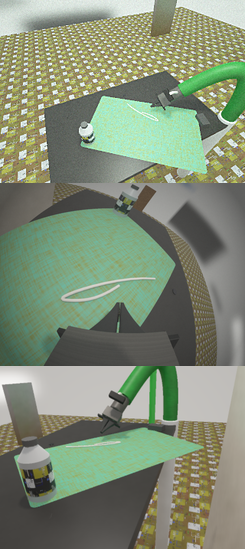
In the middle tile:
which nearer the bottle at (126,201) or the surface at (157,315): the surface at (157,315)
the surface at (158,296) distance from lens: 22.7 centimetres
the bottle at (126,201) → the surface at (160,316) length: 37.7 centimetres
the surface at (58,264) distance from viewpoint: 15.4 centimetres
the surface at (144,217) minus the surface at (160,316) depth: 29.1 centimetres
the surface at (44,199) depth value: 34.9 centimetres
